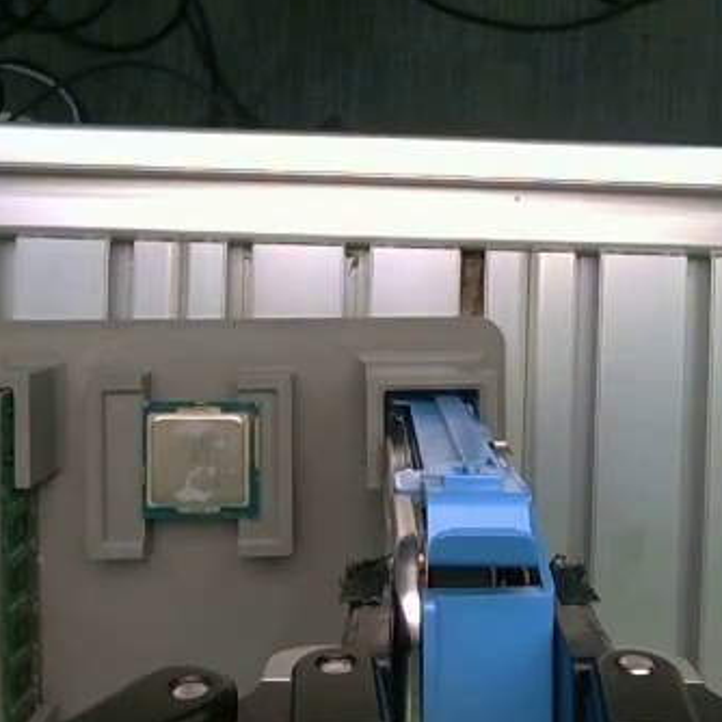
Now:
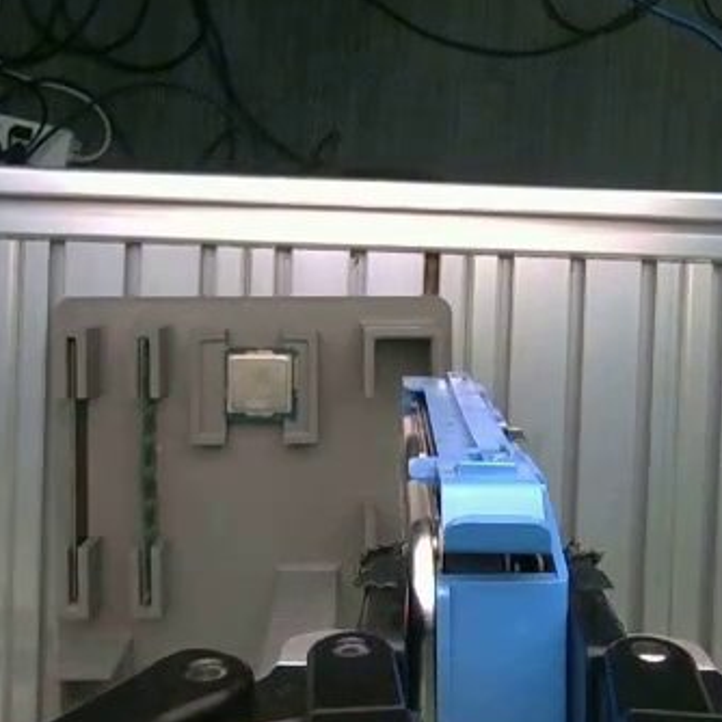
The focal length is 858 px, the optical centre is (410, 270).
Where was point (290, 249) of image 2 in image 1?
[250, 244]
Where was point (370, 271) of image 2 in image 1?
[376, 278]
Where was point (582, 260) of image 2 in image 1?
[703, 260]
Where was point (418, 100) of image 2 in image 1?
[430, 81]
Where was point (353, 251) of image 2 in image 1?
[349, 247]
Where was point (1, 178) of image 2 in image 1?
out of view
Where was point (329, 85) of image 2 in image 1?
[328, 65]
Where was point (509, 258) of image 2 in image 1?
[590, 257]
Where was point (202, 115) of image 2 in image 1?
[182, 100]
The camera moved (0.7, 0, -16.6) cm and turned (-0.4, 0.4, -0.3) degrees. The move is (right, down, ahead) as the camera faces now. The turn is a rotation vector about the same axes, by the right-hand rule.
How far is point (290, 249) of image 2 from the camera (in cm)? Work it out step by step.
Match in image 1: (250, 244)
Lens distortion: small
Corrected for the turn = (250, 244) rotated by (0.4, -0.4, 0.3) degrees = (244, 237)
Parallax in x = 244 - 290 = -46 px
Pixels from centre = 244 - 410 = -166 px
Depth = (focal length · move right - pixels from centre · move ahead) / parallax = (858 · 0.7 - (-166) · (-16.6)) / (-46) = (600.6 - 2755.6) / (-46) = -2155 / (-46) = 46.8 cm
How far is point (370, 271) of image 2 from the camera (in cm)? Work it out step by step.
Match in image 1: (376, 278)
Lens distortion: small
Corrected for the turn = (376, 278) rotated by (0.4, -0.4, 0.3) degrees = (370, 272)
Parallax in y = 272 - 271 = 1 px, too small to triangulate
Depth ≈ 46.0 cm
